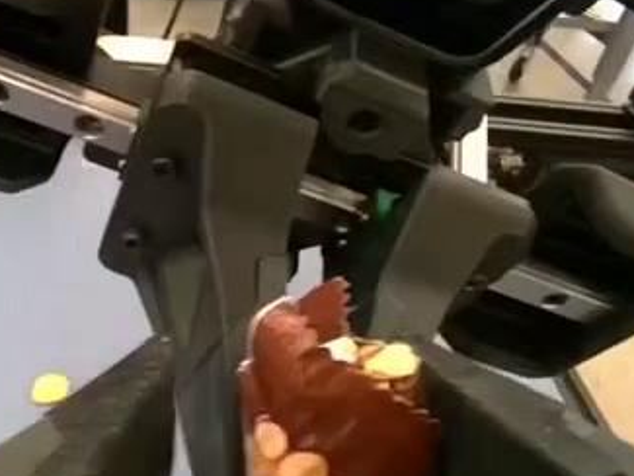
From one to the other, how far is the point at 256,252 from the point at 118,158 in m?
0.045

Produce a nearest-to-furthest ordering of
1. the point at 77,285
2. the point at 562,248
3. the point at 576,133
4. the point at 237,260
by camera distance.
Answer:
the point at 237,260 → the point at 562,248 → the point at 77,285 → the point at 576,133

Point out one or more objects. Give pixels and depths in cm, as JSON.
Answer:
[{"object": "brown candy", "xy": [330, 439], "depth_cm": 8.7}]

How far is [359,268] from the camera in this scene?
13.5 centimetres

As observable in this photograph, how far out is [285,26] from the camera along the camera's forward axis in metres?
0.130

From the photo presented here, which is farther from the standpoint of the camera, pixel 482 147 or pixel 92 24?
pixel 482 147

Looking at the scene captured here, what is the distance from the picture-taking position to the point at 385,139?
136 millimetres

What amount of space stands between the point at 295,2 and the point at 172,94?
0.033 meters

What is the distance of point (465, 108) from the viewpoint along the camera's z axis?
0.149 metres

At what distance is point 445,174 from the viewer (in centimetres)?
12.9

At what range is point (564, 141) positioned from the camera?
60.3cm

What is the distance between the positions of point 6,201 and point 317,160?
32.5cm

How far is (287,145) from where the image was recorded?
0.116 metres

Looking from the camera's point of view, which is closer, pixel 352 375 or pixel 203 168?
pixel 352 375

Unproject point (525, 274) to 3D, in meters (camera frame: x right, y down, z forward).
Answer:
(0.049, 0.009, 0.160)

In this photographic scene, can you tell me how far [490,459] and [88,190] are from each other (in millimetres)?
393

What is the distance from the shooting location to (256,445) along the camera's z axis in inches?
3.57

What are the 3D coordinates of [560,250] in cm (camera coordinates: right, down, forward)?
(5.9, 0.3, 16.5)
